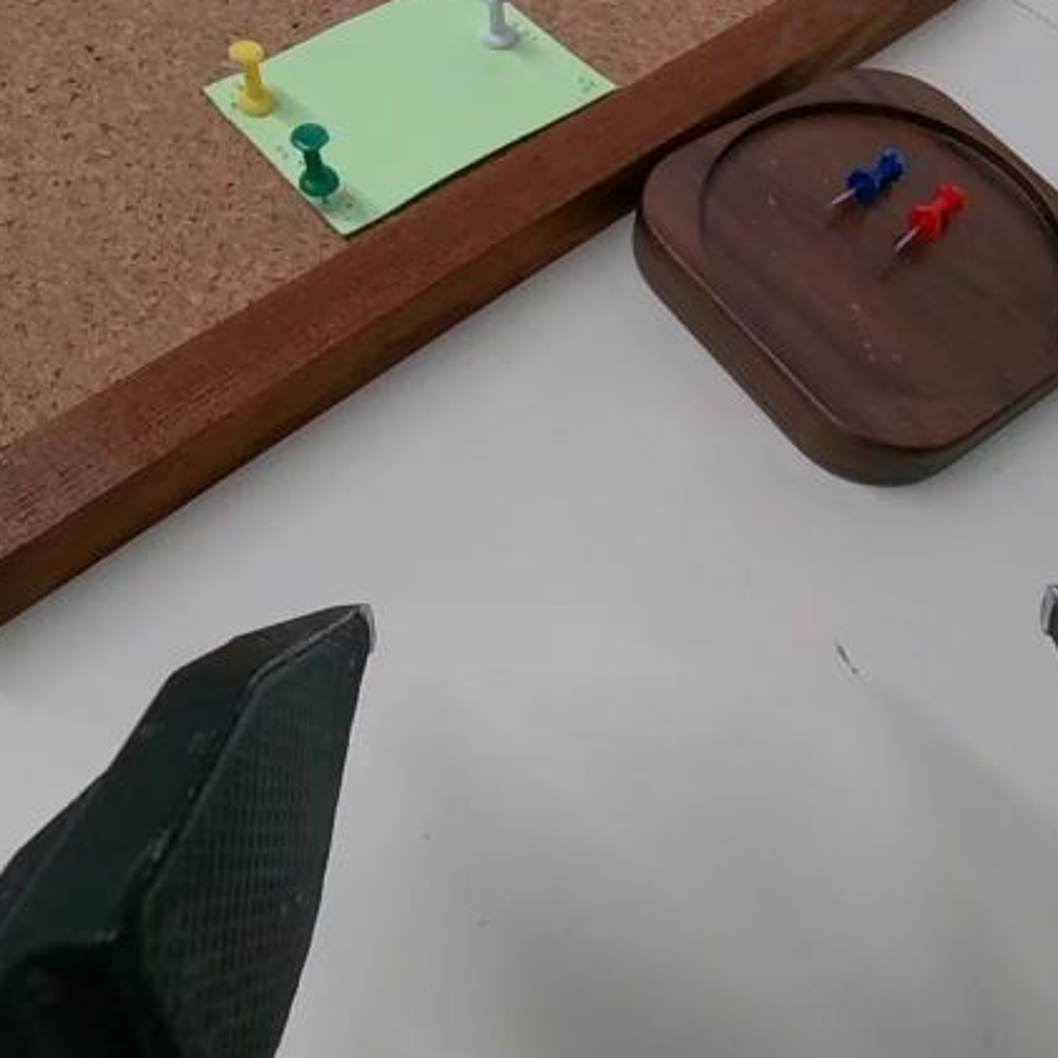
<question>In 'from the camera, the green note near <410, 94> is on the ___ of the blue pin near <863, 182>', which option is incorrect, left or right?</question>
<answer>right</answer>
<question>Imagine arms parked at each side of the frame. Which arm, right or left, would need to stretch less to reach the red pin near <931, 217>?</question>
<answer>right</answer>
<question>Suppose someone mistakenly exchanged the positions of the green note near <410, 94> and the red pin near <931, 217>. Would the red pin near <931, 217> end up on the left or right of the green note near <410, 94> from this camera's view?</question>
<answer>left</answer>
